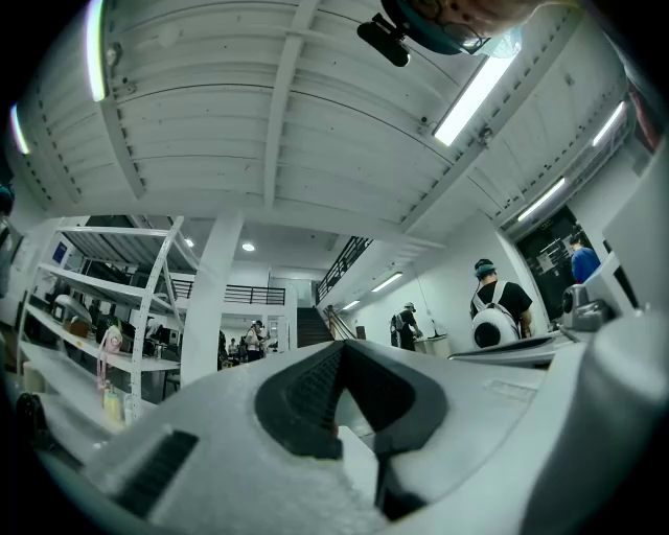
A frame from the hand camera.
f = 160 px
Taking depth into account, what's the distance between the surface at (378, 125) and the surface at (393, 171)?
Answer:
around 0.59 m
Taking depth into account, what's the distance between the surface at (290, 146) and the surface at (435, 321)?
Answer:
around 3.91 m
Taking depth into account, what's the distance between the surface at (315, 215) and the surface at (339, 310)?
Answer:
around 4.60 m
